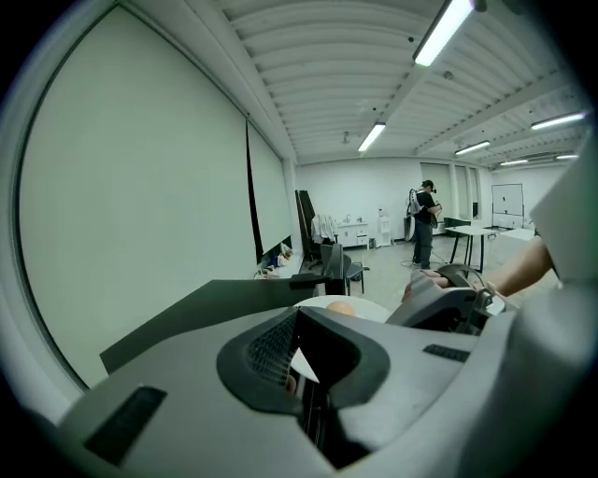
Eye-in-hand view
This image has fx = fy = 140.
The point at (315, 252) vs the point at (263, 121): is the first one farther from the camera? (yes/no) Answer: Yes.
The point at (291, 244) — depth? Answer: Its depth is about 11.5 ft.
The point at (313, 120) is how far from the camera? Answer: It's roughly 7.1 ft from the lens.
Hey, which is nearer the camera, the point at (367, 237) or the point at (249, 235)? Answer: It looks like the point at (249, 235) is nearer.
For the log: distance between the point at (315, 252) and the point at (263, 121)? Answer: ~9.1 ft
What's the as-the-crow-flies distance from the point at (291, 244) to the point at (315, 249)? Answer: That's roughly 2.0 ft.
